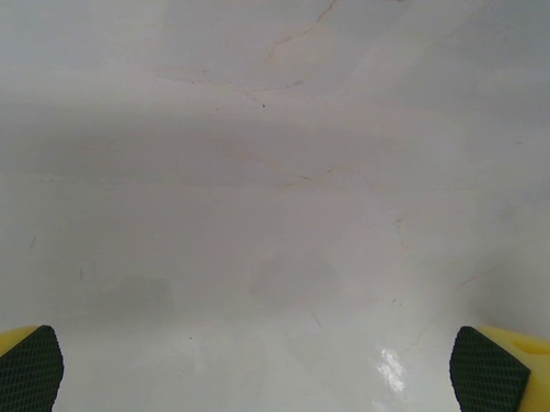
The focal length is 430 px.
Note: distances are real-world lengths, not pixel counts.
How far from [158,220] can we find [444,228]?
0.463 ft

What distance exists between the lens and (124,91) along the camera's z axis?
0.610 ft

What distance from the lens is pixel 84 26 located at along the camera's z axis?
18.6 centimetres

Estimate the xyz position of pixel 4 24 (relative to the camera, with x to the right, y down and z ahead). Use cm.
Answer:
(-11.7, -7.9, 17.6)

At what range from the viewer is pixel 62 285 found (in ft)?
0.535

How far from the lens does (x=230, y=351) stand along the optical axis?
178 mm

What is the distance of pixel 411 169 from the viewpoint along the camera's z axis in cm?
22.4

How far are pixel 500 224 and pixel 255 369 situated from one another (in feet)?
0.491

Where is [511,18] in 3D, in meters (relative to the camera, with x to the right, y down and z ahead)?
(0.148, -0.118, 0.273)

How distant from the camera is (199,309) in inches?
6.98

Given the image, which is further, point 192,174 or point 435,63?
point 435,63

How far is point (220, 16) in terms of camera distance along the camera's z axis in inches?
8.23

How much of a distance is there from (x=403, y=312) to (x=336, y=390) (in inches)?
1.88

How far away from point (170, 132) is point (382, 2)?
14.7 cm

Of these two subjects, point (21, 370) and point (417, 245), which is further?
point (417, 245)

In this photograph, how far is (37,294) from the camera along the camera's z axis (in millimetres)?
160

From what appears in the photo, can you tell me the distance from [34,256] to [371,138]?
16.3 cm

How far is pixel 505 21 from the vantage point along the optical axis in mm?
270

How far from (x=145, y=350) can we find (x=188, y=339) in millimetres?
17

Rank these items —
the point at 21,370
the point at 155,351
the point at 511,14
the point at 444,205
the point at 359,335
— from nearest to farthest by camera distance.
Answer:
the point at 21,370
the point at 155,351
the point at 359,335
the point at 444,205
the point at 511,14

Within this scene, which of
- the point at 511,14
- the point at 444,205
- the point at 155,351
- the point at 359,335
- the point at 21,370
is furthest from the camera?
the point at 511,14

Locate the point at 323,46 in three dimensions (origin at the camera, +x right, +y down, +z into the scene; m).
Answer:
(0.025, -0.084, 0.224)

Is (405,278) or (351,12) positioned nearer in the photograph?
(405,278)
